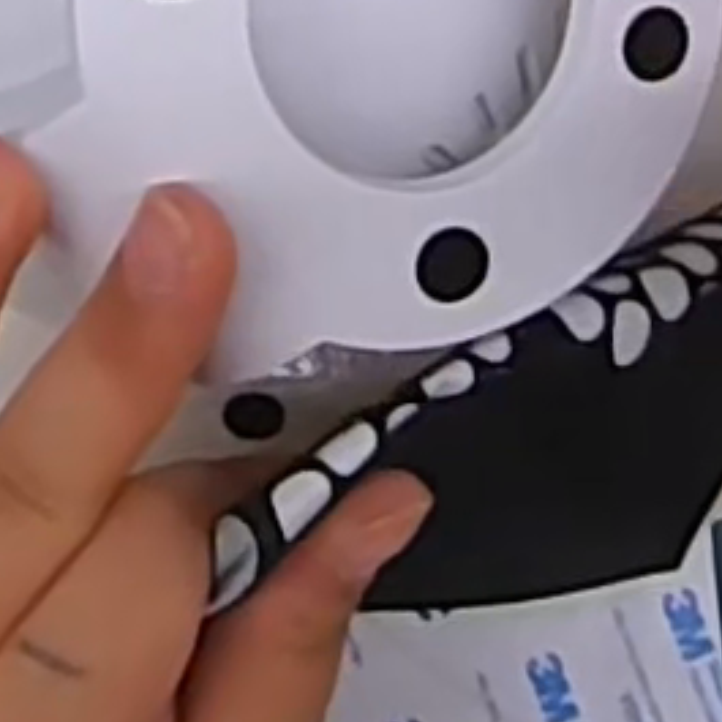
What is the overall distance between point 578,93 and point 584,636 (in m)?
0.128

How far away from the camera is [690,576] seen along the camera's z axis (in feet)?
1.038

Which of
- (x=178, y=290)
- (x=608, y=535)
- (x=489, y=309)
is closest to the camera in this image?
(x=178, y=290)

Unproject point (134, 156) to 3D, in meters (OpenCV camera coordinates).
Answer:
(-0.026, -0.024, 0.198)

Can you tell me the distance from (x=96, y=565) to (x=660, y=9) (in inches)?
3.97

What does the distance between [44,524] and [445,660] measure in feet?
0.400

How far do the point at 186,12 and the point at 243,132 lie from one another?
1.6cm

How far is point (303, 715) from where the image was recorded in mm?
238

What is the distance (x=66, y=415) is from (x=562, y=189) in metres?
0.069

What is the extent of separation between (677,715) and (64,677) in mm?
143

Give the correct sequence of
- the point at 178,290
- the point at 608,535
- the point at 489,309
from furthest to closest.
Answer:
the point at 608,535
the point at 489,309
the point at 178,290

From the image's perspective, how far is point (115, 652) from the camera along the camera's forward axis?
21.2cm

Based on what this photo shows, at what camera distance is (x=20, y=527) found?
0.209 metres

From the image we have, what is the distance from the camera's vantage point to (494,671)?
1.027 feet

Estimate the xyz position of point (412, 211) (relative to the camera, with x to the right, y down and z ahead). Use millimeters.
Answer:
(6, -19, 215)

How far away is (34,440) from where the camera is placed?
208 mm

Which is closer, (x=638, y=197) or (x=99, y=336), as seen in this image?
(x=99, y=336)

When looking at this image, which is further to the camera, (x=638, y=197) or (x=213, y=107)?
(x=638, y=197)

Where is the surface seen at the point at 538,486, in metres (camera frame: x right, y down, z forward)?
(0.031, 0.022, 0.303)

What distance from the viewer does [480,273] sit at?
22.0cm

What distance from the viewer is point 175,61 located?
19.6cm

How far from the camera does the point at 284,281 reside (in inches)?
8.31

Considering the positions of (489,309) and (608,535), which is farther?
(608,535)
